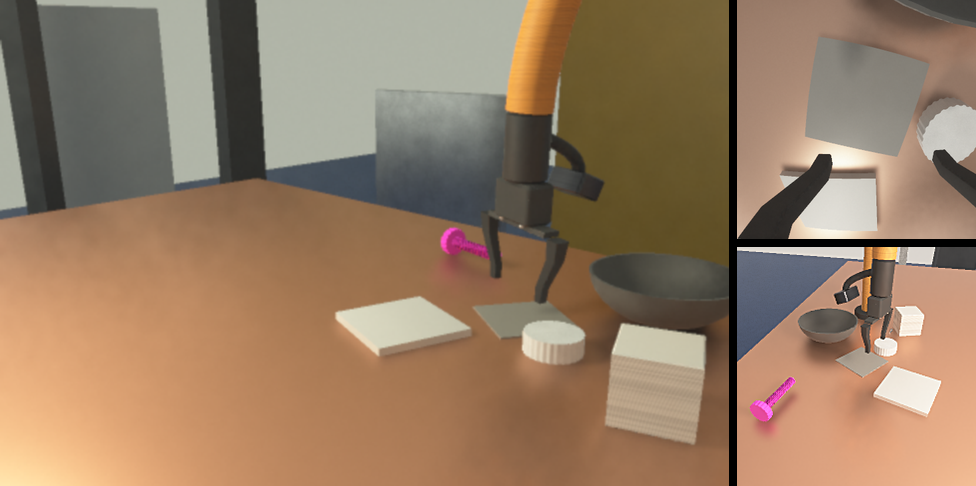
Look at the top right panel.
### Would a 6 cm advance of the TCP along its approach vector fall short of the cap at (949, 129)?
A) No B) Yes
A) No

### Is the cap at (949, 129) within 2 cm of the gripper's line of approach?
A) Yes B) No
B) No

